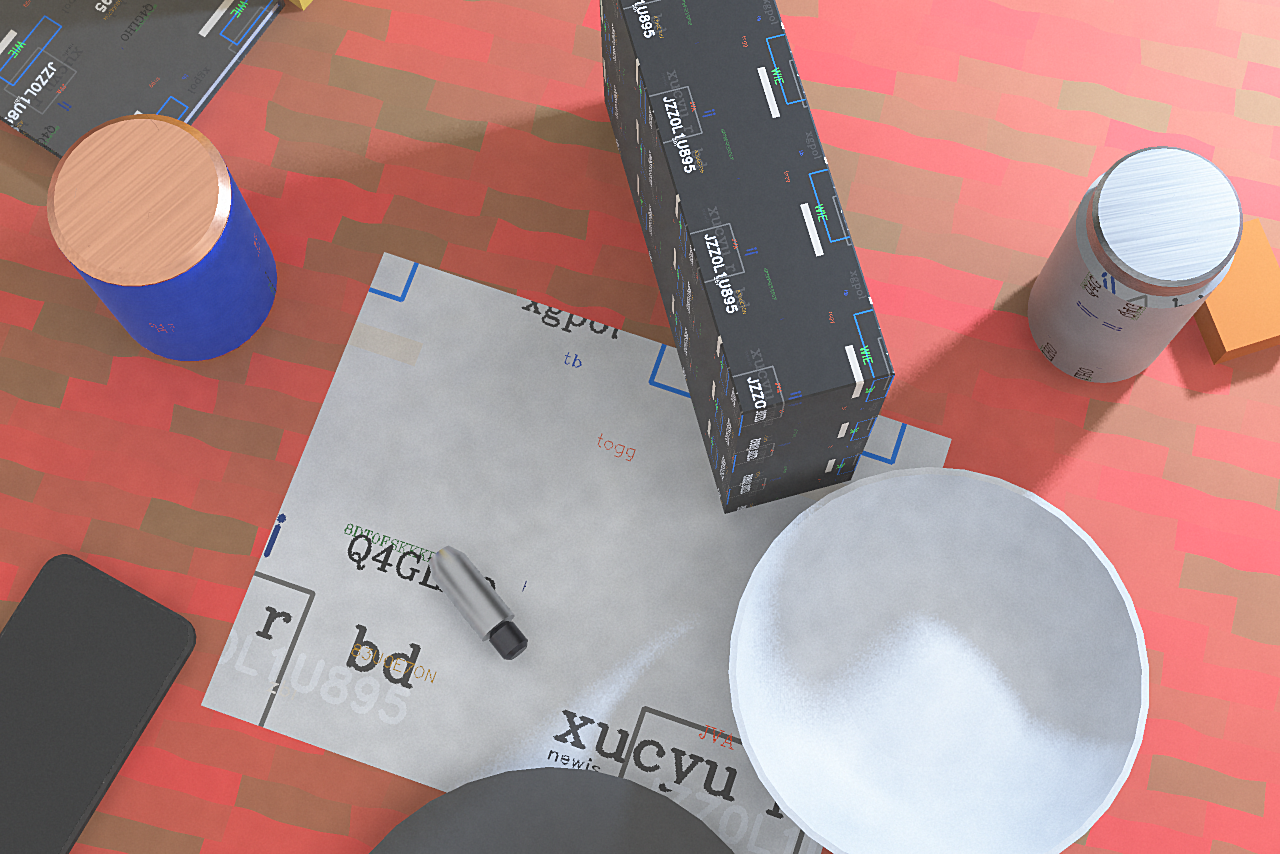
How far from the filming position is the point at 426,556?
85.7 cm

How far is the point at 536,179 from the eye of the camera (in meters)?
0.904

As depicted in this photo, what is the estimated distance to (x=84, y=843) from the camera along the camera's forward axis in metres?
0.825

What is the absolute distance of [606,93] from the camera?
35.14 inches

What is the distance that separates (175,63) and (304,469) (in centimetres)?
20.3

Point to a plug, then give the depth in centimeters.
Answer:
(477, 601), 83.3 centimeters

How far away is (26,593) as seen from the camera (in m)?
0.846

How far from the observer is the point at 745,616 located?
0.807 meters

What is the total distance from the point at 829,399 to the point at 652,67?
14.3cm

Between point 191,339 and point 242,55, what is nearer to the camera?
point 191,339

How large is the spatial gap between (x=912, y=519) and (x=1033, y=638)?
0.073 m

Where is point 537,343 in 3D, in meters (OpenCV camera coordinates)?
(-0.046, -0.038, 0.882)

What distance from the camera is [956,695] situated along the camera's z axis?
836mm

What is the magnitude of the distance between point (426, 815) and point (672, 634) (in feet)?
0.425

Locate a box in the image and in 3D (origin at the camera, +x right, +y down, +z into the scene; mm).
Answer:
[745,242], at (39, -68, 722)

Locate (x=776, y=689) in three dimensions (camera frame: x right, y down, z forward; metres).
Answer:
(0.057, 0.110, 0.824)

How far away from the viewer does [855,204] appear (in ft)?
2.952

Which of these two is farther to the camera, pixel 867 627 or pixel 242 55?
pixel 242 55

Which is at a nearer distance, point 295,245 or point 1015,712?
point 1015,712
